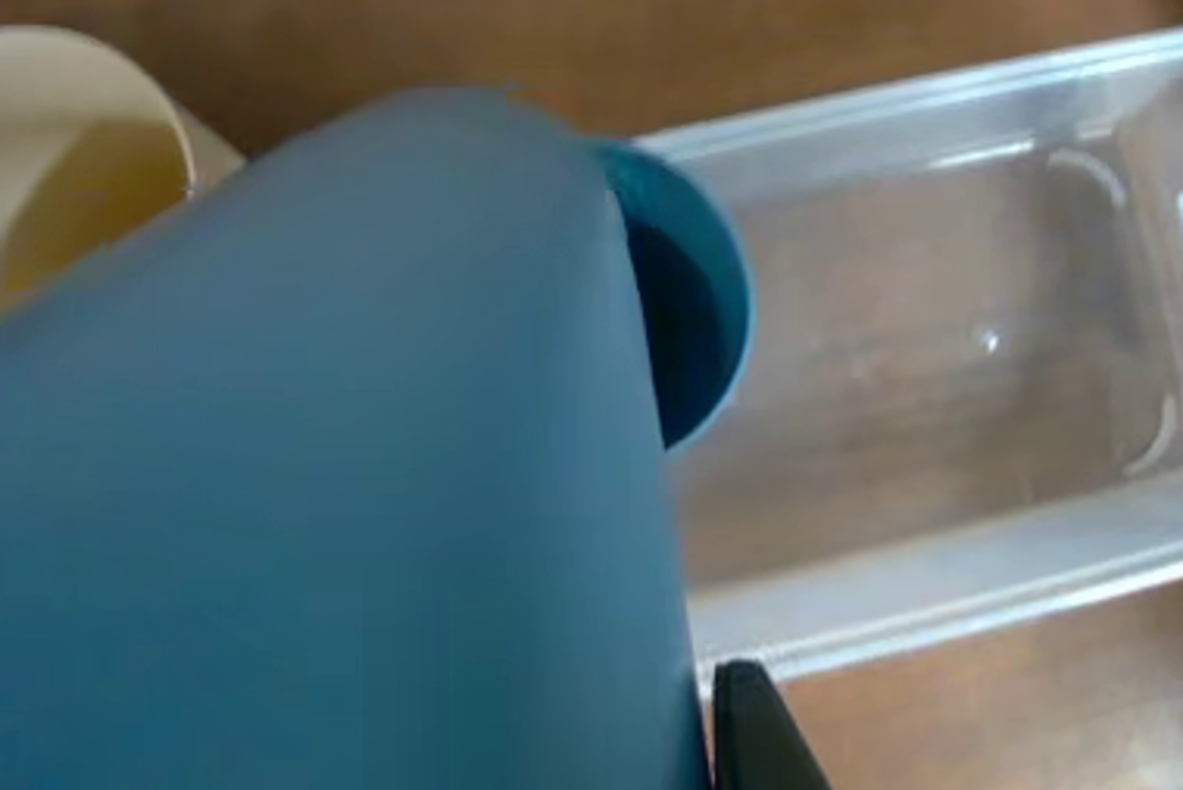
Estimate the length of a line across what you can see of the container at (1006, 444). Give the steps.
Actual size ≈ 18.8 cm
Edges: (946, 72), (1057, 607)
Apparent size = √((1057 − 946)² + (607 − 72)²) = 546 px
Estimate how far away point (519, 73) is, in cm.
44.1
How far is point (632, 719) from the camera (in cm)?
7.7
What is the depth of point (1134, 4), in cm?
46.7
